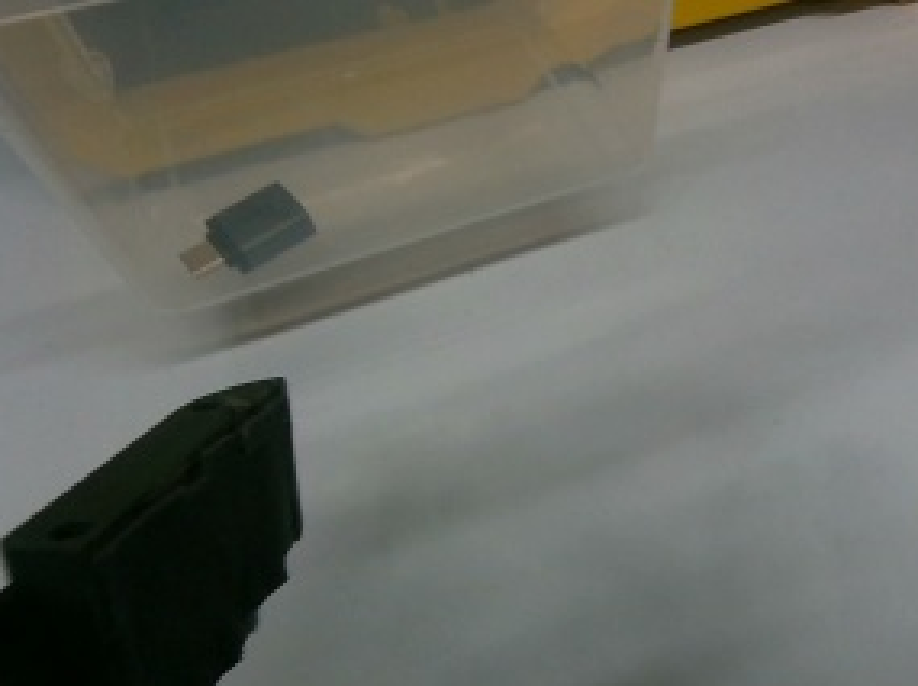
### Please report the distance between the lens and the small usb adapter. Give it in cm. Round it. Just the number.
14

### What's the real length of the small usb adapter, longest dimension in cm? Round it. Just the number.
3

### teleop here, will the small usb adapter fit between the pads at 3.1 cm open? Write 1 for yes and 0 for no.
1

